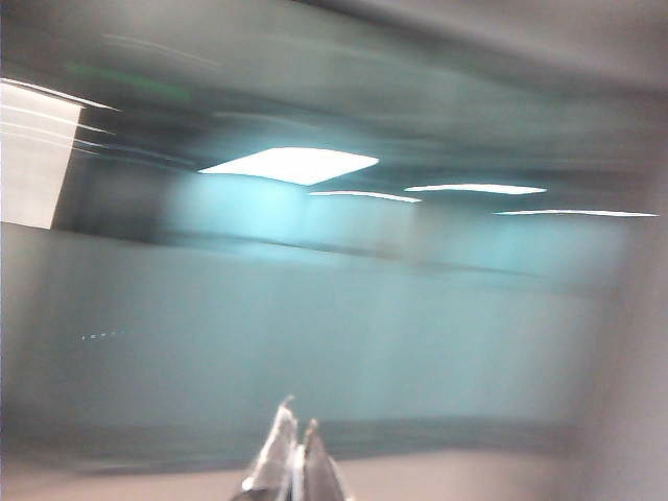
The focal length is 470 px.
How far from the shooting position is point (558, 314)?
1.329 m

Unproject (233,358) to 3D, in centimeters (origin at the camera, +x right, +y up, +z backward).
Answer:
(-26.5, -25.8, -114.7)

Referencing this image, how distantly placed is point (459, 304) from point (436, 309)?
0.071 meters

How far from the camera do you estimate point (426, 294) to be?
1.307m

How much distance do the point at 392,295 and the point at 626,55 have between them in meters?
0.764

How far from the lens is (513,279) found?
53.72 inches

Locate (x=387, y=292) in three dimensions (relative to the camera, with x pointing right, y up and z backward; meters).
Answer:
(0.121, -0.111, -1.277)

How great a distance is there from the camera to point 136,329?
109.5 cm

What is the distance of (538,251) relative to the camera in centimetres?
138.0

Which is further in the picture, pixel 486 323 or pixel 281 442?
pixel 486 323

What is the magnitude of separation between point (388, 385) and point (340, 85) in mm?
808

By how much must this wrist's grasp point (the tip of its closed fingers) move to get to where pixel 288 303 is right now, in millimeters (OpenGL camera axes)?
(-128, -93, -1104)

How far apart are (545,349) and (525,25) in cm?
83.8

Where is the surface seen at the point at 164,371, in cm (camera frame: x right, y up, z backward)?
(-41.3, -27.6, -110.0)

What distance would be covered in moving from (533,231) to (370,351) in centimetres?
60.2

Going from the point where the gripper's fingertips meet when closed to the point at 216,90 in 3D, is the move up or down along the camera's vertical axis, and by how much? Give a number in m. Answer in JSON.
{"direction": "up", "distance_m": 0.453}

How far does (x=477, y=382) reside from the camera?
51.29 inches

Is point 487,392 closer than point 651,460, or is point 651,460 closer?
point 651,460

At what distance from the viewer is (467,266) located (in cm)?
135.2

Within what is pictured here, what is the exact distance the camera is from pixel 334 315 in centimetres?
123.1

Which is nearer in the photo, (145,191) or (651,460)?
(651,460)

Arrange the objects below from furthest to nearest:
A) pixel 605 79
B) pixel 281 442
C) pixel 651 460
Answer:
pixel 605 79, pixel 651 460, pixel 281 442

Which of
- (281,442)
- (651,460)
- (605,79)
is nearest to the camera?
(281,442)

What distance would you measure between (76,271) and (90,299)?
0.224 feet

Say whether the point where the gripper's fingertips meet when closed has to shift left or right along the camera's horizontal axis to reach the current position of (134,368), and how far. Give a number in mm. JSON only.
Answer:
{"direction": "left", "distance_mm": 465}

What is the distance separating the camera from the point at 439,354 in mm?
1294

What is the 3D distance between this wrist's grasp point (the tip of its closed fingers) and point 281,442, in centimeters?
0.9
